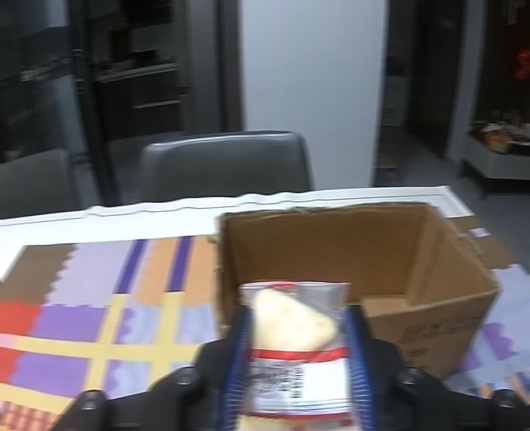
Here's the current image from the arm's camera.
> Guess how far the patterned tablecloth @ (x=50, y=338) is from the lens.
About 0.37 metres
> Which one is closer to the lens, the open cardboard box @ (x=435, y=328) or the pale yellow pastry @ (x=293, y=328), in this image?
The pale yellow pastry
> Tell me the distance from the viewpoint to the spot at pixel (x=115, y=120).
About 3.16 metres
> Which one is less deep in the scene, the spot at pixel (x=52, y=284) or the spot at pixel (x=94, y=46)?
The spot at pixel (x=52, y=284)
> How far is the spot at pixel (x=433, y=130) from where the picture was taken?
About 2.76 metres
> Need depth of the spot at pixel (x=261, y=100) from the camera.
About 1.31 metres
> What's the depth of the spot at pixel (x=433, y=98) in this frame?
About 2.69 metres
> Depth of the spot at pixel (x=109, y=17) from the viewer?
About 2.81 metres
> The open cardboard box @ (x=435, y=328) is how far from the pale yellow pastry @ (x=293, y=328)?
About 0.18 metres
